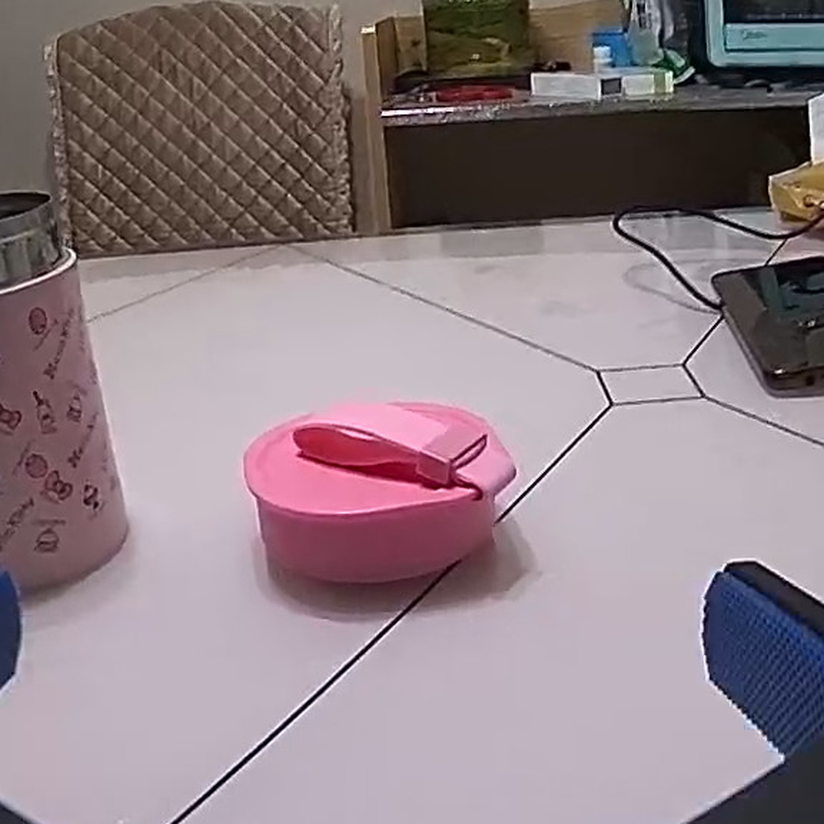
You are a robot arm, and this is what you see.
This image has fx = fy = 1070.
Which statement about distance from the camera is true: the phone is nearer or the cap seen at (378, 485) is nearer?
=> the cap is nearer
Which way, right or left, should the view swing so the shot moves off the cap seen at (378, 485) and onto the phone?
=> right
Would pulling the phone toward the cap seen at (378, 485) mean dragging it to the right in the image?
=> no
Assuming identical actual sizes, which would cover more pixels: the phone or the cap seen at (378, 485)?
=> the cap
